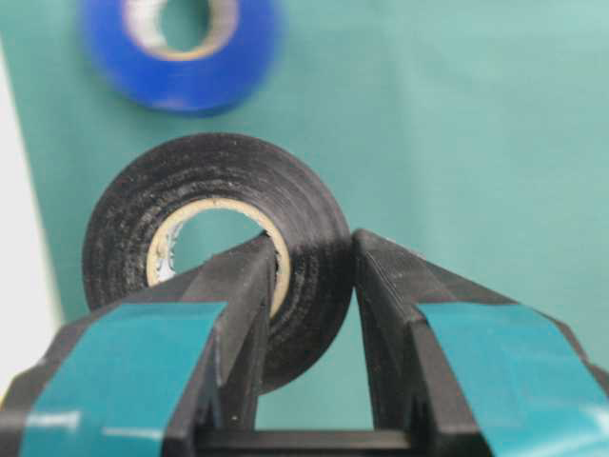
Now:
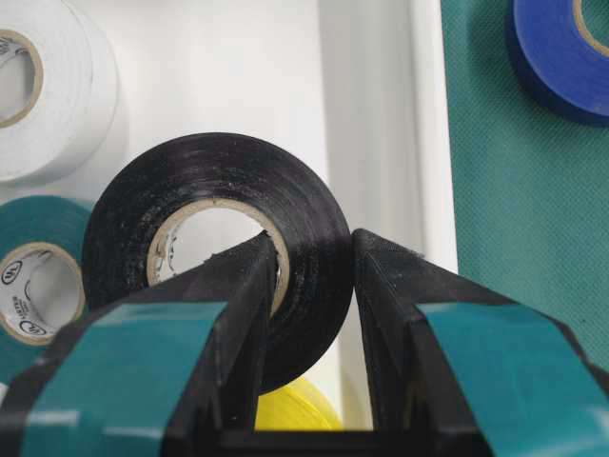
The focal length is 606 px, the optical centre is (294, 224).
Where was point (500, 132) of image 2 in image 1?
[116, 131]
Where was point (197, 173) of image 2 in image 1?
moved
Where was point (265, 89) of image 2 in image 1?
out of view
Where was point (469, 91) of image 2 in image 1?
[85, 98]
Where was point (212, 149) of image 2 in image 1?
moved
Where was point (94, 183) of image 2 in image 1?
out of view
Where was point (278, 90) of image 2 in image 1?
out of view
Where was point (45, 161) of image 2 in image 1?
out of view
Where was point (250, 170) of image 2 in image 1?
moved
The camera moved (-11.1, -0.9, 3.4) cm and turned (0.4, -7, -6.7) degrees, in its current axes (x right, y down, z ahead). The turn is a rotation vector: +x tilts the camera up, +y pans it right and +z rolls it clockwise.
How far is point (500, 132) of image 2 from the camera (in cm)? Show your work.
Same point in image 1: (116, 131)
Lens distortion: small
With the camera's turn undone = (116, 131) rotated by (-0.4, 7, 6.7) degrees = (205, 122)
Parallax in x = 205 - 500 = -295 px
Pixels from centre = 205 - 294 = -89 px
Depth = (focal length × move right - pixels from centre × move ahead) / parallax = (606 × (-11.1) - (-89) × 3.4) / (-295) = (-6726.6 - (-302.6)) / (-295) = -6424 / (-295) = 21.8 cm
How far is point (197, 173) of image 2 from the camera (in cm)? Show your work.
Same point in image 1: it moved, so can't triangulate
Depth ≈ 14.1 cm
